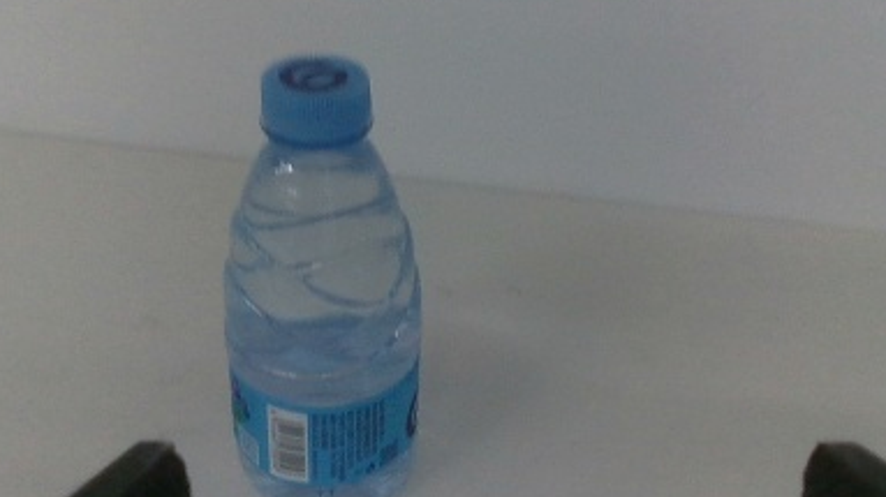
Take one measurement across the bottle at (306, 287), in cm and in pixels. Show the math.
Real span ≈ 6.1 cm
Opposite edges: (225, 291), (419, 283)
Apparent span = √((419 − 225)² + (291 − 283)²) = 194 px
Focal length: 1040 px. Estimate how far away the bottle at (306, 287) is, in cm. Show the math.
Depth = focal length × real span ÷ apparent span = 1040 × 6.1 ÷ 194 = 32.7 cm
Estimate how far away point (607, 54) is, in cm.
51.8
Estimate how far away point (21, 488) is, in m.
0.370
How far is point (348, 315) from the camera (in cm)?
32.0
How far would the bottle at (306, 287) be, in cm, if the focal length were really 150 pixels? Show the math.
Depth = focal length × real span ÷ apparent span = 150 × 6.1 ÷ 194 = 4.7 cm
